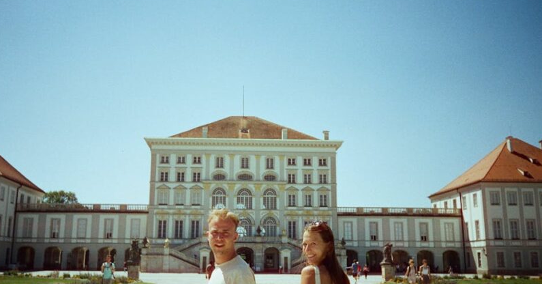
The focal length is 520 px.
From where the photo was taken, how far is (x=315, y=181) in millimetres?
57607

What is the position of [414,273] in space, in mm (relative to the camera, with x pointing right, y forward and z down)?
(6077, 22365, 5580)

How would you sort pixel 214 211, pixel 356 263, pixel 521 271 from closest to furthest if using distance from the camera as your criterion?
pixel 214 211 < pixel 356 263 < pixel 521 271

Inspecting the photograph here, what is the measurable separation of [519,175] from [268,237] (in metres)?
26.0

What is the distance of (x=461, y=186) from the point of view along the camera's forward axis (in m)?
56.3

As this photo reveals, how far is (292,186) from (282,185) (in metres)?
1.15

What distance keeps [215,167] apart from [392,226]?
20186 millimetres

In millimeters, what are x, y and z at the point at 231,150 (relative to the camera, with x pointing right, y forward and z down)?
(-4372, 57334, 945)

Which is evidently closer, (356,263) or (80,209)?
(356,263)

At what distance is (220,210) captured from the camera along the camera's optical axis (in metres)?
4.06

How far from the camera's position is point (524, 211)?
52047mm

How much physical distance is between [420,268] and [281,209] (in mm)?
33447

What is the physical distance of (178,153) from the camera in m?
57.0

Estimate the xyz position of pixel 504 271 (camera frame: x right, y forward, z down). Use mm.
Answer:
(22044, 49919, 12195)

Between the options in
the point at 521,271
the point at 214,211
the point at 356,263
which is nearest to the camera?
the point at 214,211

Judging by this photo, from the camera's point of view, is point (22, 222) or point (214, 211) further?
point (22, 222)

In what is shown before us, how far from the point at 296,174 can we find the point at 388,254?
23.3m

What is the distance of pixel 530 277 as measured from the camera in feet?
138

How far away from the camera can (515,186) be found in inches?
2064

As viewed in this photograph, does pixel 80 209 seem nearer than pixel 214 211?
No

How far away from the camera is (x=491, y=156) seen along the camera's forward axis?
58.1 meters

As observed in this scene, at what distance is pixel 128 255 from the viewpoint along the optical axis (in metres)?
54.0

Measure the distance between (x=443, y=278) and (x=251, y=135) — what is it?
31575mm
